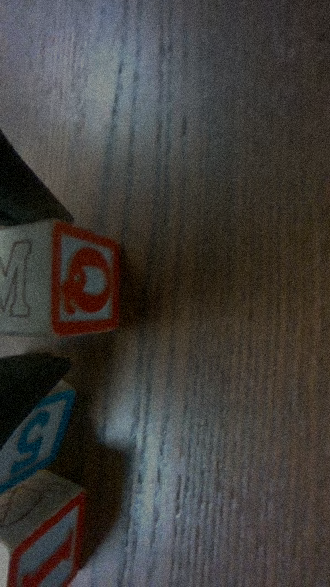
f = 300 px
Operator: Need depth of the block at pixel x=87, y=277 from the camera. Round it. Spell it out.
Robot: Three inches.
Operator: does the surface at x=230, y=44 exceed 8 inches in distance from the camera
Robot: No.
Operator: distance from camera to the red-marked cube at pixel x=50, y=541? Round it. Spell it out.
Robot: Three inches.
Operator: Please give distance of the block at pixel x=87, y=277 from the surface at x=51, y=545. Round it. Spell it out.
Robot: Three inches.
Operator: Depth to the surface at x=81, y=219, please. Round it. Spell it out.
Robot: Four inches.
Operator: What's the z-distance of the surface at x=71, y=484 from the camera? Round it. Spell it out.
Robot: Four inches.
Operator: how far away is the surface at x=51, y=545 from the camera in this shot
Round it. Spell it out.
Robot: Three inches.
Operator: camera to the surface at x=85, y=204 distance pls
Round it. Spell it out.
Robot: Four inches.
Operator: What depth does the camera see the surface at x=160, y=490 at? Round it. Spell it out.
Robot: Four inches.
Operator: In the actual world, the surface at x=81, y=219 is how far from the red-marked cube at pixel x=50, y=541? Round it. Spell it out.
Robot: Four inches.
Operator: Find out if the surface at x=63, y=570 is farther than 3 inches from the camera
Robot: Yes.
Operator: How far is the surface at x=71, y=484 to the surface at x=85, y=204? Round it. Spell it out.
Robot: Four inches.
